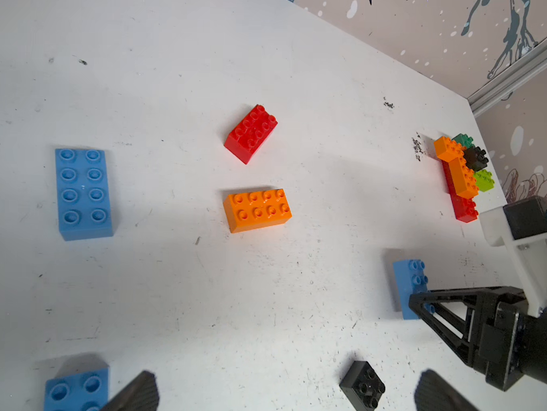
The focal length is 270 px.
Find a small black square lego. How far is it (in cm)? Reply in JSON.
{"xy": [363, 388], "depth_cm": 25.5}
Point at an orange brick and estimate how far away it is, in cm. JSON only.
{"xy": [259, 209], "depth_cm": 26.5}
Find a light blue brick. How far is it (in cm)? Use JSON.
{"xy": [411, 277], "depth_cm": 31.4}
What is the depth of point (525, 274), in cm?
23.8
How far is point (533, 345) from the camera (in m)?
0.216
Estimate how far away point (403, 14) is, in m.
0.538
